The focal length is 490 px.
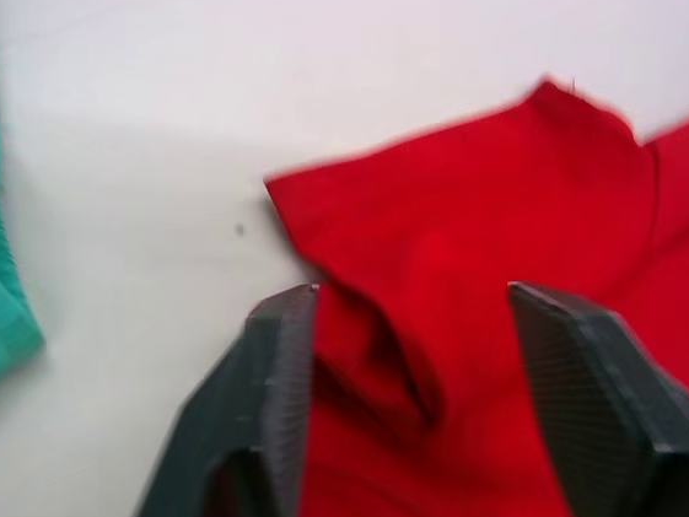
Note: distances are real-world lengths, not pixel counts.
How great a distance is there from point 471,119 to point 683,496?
146 mm

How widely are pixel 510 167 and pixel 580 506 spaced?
0.121 metres

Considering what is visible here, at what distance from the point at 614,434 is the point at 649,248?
125 mm

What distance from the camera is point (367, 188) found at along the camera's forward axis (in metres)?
0.146

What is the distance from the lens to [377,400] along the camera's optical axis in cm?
10.3

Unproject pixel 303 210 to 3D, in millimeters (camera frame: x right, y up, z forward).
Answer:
(-12, 14, 140)

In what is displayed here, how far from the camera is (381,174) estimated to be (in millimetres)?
150

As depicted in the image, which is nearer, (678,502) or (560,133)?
(678,502)

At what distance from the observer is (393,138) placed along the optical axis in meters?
0.186

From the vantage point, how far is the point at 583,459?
0.222 feet

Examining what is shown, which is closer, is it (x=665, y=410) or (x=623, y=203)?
(x=665, y=410)

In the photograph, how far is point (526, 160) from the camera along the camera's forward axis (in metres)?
0.169

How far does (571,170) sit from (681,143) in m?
0.055

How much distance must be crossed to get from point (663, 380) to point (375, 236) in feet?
0.275

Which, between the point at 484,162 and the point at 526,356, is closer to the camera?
the point at 526,356

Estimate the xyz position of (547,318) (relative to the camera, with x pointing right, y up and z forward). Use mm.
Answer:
(34, -10, 79)

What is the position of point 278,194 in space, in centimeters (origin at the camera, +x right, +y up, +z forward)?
(-2.0, 1.9, 14.8)

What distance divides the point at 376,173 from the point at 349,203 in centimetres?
1.5

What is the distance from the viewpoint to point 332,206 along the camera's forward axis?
0.141 meters

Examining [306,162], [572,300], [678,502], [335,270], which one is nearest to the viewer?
[678,502]

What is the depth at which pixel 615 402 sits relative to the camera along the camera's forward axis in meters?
0.060

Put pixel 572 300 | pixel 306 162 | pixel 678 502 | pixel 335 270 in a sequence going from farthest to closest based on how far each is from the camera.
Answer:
pixel 306 162 > pixel 335 270 > pixel 572 300 > pixel 678 502

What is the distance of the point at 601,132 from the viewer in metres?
0.175
